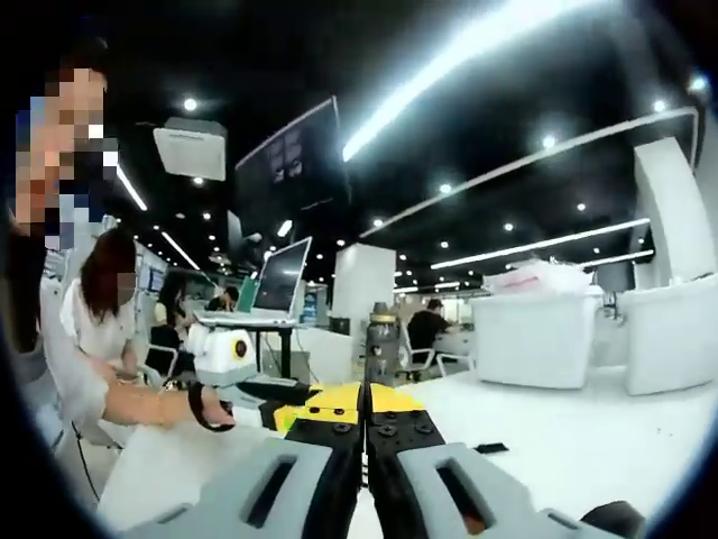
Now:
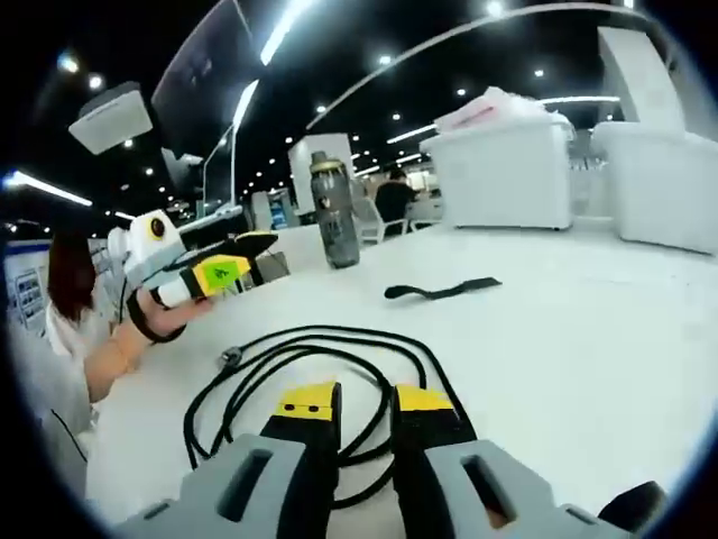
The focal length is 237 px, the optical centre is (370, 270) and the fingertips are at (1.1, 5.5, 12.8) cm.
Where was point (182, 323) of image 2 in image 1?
[231, 422]
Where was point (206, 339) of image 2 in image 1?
[247, 437]
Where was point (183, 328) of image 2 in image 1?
[231, 426]
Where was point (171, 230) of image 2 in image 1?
[250, 352]
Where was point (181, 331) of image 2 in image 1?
[228, 428]
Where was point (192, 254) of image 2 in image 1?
[263, 379]
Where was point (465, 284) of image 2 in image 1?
[477, 447]
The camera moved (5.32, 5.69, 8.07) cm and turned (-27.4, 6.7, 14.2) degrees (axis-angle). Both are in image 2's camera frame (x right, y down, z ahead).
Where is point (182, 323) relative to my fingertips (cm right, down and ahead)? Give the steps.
In image 1: (231, 422)
Lens distortion: too large to triangulate
Depth by eye ≈ 21.0 cm
Right of the camera ≈ -22.4 cm
Down from the camera ≈ 6.4 cm
Offset = (right, down, depth) − fingertips = (-22.4, 6.4, 21.0) − (1.1, 5.5, 12.8) = (-23.5, 0.9, 8.2) cm
If I closed now, would that point be between the fingertips? no
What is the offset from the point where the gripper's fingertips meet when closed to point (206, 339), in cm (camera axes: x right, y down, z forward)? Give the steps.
In image 1: (247, 437)
Lens distortion: too large to triangulate
Depth by eye ≈ 25.1 cm
Right of the camera ≈ -21.9 cm
Down from the camera ≈ 9.3 cm
Offset = (right, down, depth) − fingertips = (-21.9, 9.3, 25.1) − (1.1, 5.5, 12.8) = (-23.0, 3.8, 12.3) cm
If I closed now, would that point be between the fingertips? no
